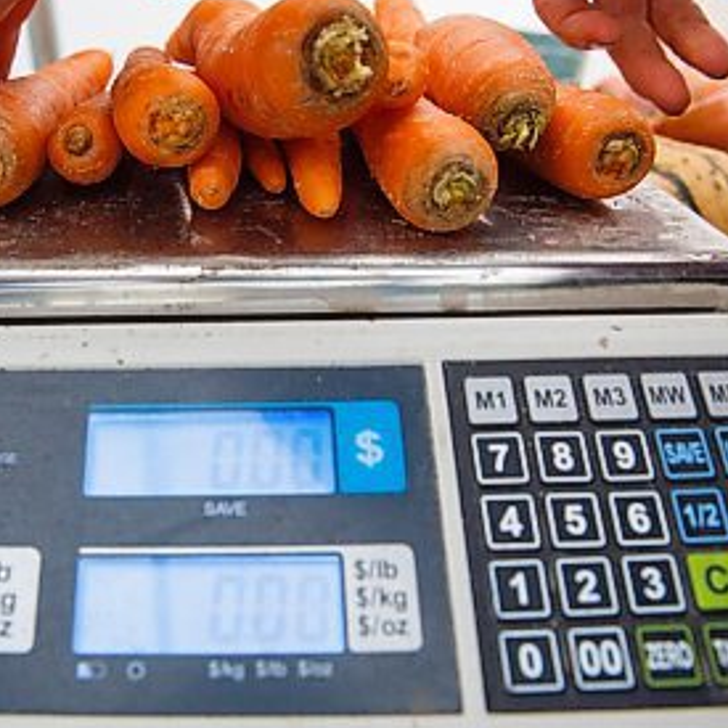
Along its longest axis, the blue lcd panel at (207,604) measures three inches.
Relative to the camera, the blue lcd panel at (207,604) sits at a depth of fifteen inches.
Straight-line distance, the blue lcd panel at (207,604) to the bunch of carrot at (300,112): six inches.
